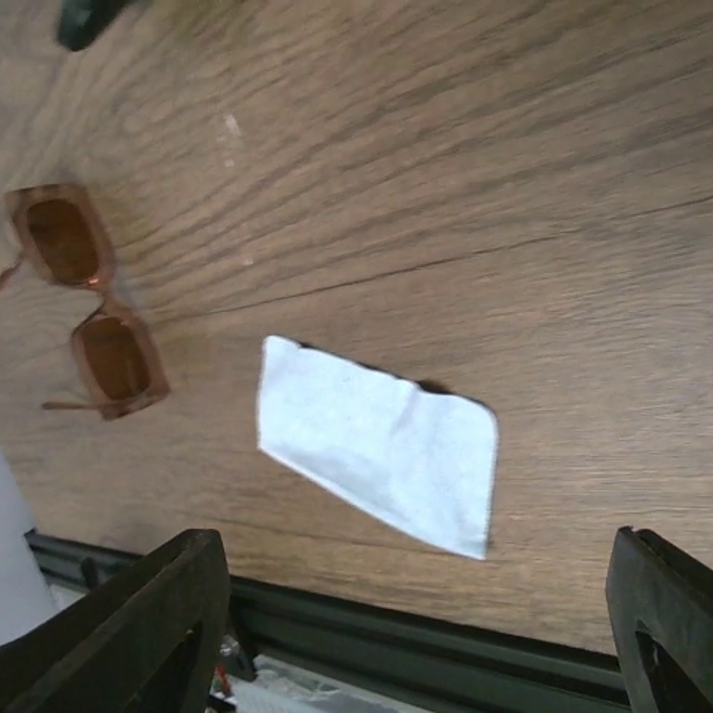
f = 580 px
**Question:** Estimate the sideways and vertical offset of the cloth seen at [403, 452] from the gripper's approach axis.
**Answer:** 0.6 cm to the left, 8.1 cm down

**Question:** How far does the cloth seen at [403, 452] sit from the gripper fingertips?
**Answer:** 17.1 cm

